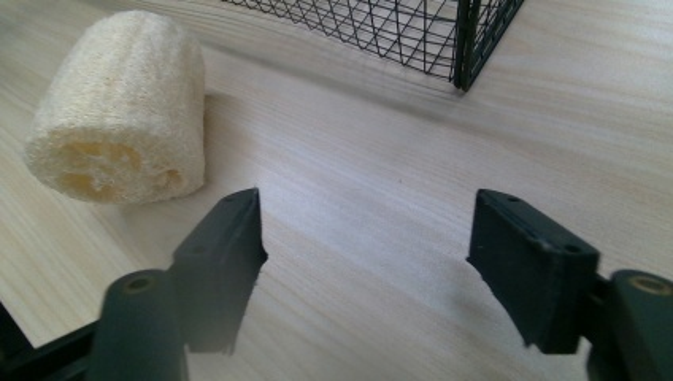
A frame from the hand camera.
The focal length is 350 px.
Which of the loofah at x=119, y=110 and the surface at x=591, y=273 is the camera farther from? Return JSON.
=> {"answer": "loofah at x=119, y=110"}
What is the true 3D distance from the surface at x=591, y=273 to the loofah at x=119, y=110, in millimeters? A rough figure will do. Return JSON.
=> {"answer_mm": 151}
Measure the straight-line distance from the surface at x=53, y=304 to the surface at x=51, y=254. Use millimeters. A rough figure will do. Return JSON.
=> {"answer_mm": 28}
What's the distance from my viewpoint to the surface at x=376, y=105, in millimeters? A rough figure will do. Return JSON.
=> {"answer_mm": 173}
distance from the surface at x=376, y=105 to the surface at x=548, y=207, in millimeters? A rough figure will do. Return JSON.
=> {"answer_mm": 88}
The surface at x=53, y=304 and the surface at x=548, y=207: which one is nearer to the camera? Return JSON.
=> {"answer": "surface at x=548, y=207"}
